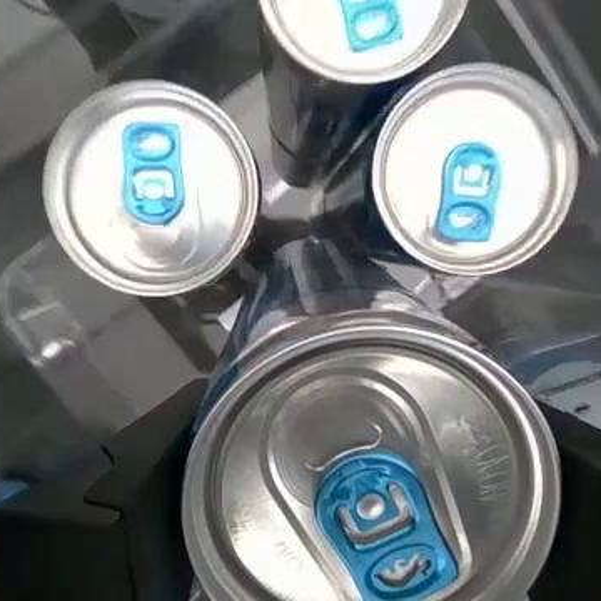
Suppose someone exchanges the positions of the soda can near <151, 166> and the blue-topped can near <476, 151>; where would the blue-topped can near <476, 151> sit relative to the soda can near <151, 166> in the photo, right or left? Left
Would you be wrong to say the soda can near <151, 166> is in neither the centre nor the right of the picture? No
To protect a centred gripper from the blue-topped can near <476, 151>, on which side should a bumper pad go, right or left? Right
